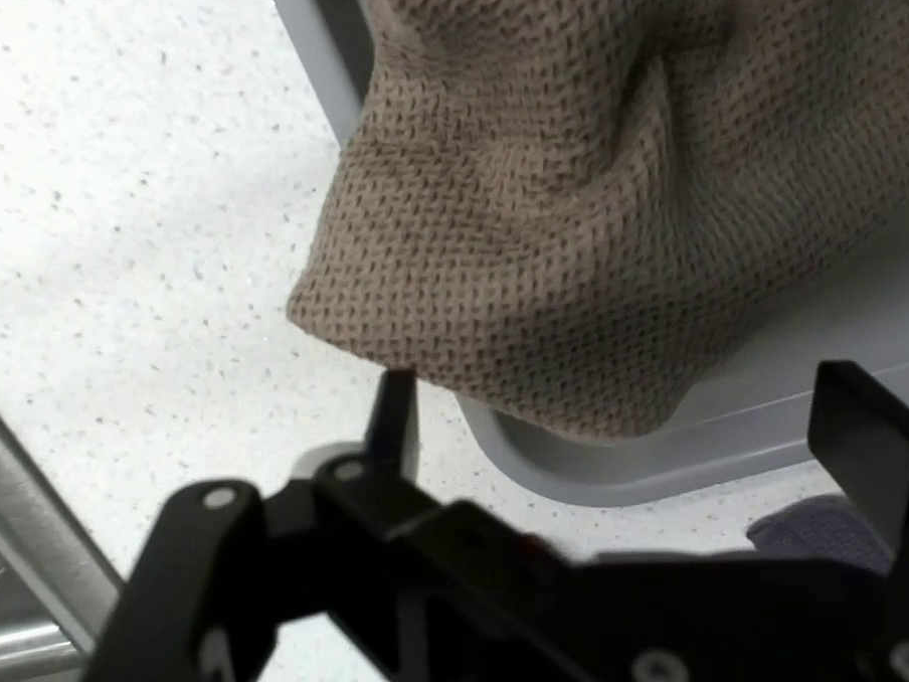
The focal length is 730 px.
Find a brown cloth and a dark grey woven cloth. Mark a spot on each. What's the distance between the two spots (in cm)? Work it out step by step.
Brown cloth: at (656, 125), depth ≈ 18.7 cm
Dark grey woven cloth: at (821, 529), depth ≈ 32.3 cm
Offset across the image ≈ 17.8 cm
Depth offset = 32.3 - 18.7 = 13.6 cm
Straight-line distance = √(offset across the image² + depth offset²) = √(17.8² + 13.6²) = 22.4 cm
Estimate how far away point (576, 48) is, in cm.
17.2
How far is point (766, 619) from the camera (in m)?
0.082
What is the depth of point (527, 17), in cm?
17.0
